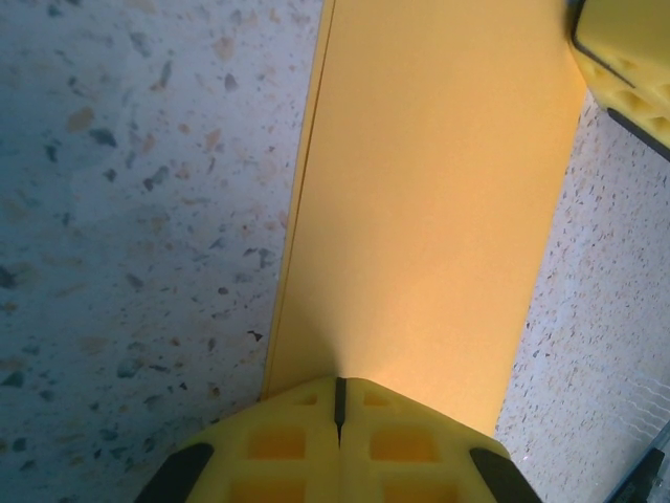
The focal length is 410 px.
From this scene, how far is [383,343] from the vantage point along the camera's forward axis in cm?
10.0

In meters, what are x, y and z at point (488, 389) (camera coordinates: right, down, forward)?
(0.054, 0.049, 0.144)

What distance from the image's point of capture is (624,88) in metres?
0.109

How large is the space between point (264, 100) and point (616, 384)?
289mm

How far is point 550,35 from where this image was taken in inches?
4.07

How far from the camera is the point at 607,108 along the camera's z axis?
0.415 ft

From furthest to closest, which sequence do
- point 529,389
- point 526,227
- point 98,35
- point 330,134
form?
1. point 529,389
2. point 526,227
3. point 330,134
4. point 98,35

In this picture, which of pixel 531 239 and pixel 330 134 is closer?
pixel 330 134

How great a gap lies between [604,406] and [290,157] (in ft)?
0.913

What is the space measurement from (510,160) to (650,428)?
1.375 feet

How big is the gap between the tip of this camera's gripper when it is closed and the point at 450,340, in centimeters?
4.2

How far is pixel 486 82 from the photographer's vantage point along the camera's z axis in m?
0.094

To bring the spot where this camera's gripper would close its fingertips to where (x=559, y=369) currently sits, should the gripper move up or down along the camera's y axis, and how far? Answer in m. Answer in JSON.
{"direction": "down", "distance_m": 0.019}

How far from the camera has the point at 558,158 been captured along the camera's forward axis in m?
0.125

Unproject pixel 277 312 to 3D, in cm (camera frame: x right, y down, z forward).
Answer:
(-1.1, 1.2, 7.8)

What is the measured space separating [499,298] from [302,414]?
8.2cm

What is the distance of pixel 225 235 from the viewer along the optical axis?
0.218 ft

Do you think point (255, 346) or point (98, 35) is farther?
point (255, 346)

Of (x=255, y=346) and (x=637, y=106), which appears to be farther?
(x=637, y=106)

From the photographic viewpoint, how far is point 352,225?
82mm

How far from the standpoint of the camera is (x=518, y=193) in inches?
4.60

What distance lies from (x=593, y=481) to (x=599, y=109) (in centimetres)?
29.4

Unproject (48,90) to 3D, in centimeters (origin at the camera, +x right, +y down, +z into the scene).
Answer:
(-3.4, -1.9, 4.8)

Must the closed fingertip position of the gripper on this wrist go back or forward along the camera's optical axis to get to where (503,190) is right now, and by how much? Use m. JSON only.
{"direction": "forward", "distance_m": 0.018}

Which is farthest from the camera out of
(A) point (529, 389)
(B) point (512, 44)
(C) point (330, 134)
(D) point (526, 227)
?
(A) point (529, 389)

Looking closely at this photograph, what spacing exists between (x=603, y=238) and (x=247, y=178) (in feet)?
0.529

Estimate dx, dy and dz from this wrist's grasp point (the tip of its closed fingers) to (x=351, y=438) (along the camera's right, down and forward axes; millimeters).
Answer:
(1, -4, -28)
